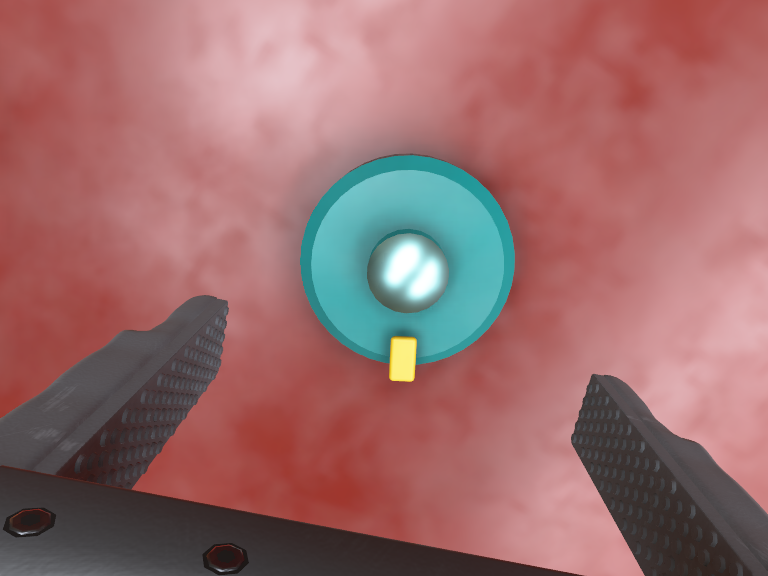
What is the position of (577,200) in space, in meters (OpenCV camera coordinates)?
(0.094, -0.043, 0.293)

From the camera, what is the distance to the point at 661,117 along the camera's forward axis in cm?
28.2

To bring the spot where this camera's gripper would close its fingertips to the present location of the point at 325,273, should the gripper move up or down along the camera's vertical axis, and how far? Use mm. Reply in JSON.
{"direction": "up", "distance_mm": 33}

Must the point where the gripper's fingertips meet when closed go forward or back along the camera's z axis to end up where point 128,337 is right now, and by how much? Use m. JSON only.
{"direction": "back", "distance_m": 0.046}

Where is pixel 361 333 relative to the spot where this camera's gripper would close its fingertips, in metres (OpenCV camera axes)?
(-0.017, -0.004, 0.099)

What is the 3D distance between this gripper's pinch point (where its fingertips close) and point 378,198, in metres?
0.106

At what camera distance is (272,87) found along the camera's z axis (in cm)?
28.2

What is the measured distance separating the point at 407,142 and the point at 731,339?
194 millimetres

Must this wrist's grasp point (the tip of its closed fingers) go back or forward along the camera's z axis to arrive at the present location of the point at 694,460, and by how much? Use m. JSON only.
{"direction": "back", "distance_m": 0.048}

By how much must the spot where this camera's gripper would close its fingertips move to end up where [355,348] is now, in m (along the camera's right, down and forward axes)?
(-0.020, 0.003, 0.105)

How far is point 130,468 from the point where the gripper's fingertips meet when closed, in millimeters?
86

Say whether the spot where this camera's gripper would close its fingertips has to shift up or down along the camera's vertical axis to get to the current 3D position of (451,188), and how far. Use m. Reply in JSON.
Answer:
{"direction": "up", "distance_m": 0.070}

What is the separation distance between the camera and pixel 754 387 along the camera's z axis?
1.037 ft

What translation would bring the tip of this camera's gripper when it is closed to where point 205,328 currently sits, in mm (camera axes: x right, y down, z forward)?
(-53, -15, -25)

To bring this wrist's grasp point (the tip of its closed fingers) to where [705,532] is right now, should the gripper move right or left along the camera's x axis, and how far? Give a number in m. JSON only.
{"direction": "right", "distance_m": 0.055}

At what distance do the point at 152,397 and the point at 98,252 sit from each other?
0.685 ft

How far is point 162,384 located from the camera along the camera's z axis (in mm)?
129

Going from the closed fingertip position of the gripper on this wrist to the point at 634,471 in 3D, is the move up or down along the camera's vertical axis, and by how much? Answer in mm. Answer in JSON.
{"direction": "down", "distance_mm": 18}

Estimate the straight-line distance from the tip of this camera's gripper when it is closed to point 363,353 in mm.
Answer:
108

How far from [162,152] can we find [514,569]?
0.270 m
